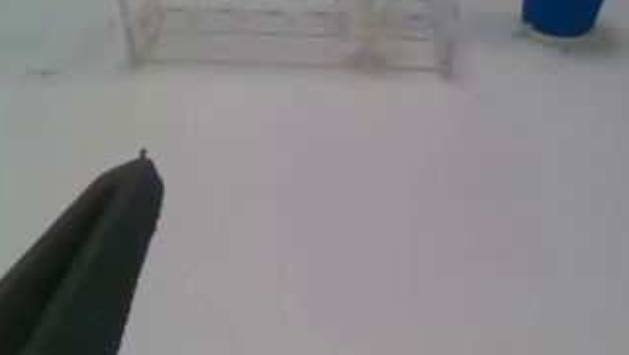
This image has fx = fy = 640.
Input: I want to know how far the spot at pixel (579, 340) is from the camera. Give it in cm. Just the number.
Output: 29.0
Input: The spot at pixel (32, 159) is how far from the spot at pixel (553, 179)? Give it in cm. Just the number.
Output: 31.9
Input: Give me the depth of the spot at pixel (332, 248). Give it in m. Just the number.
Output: 0.339
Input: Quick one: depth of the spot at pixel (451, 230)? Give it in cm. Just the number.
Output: 34.8
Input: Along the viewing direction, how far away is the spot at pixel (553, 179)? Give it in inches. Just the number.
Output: 15.0
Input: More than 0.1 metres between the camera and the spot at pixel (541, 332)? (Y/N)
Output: Y.
